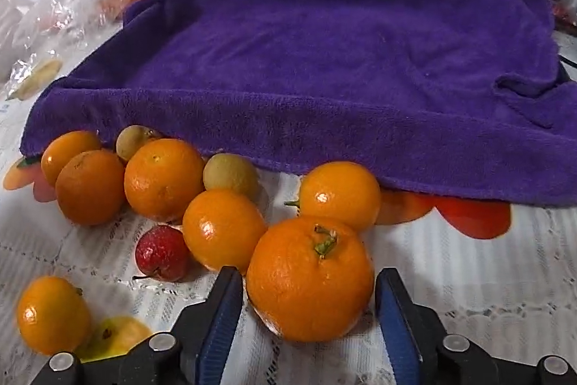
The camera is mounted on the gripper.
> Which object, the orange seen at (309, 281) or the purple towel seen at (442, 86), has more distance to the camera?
The purple towel is further away.
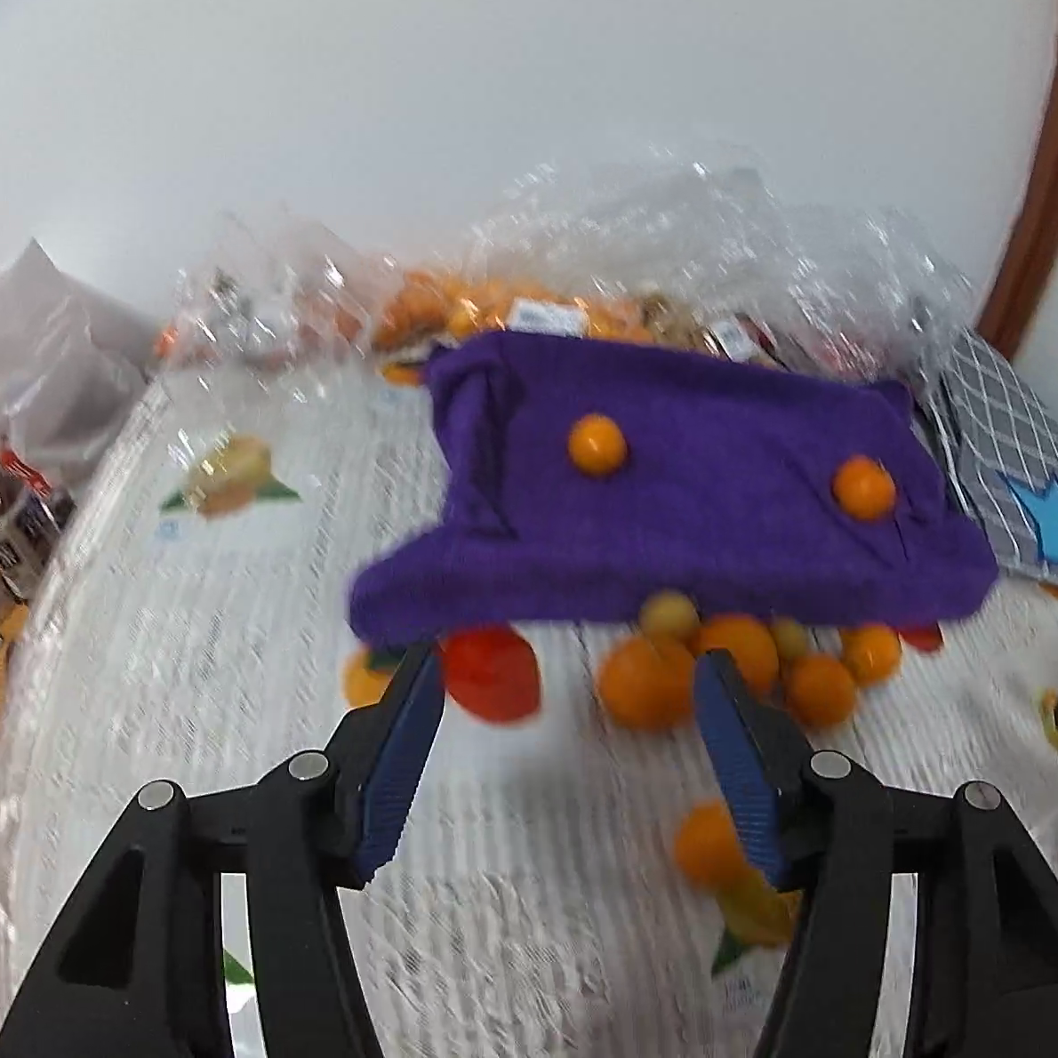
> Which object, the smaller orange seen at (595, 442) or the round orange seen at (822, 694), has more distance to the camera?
The smaller orange is further away.
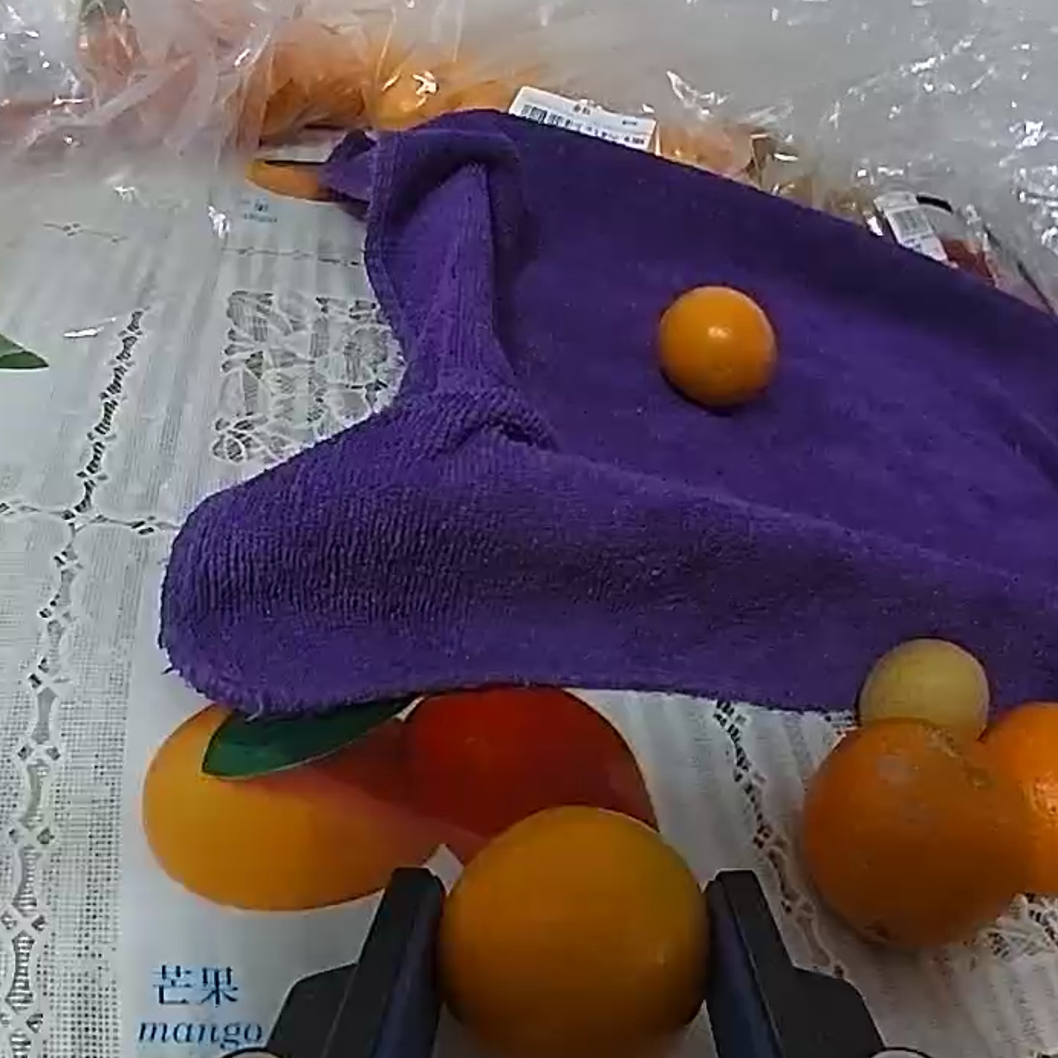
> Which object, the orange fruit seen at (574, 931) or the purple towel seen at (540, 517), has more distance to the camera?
The purple towel is further away.
